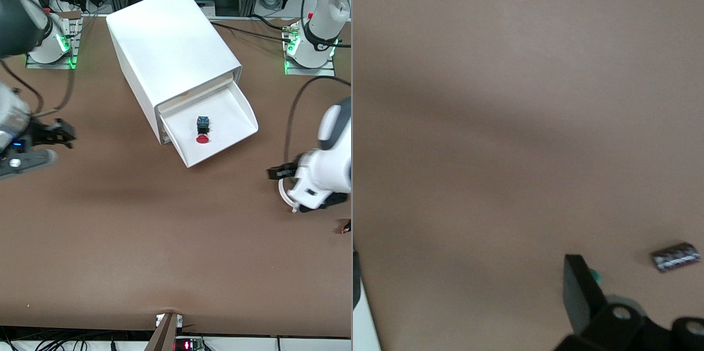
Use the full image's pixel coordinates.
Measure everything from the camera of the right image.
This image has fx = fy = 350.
Operator: How far away from the viewer does the small dark cylinder near (674, 255) sit in centimetres? No need to be exact.
Robot: 54 cm.
Operator: I'm curious how long the small dark cylinder near (674, 255) is. Answer in centimetres. No need to be exact.
Robot: 7 cm.
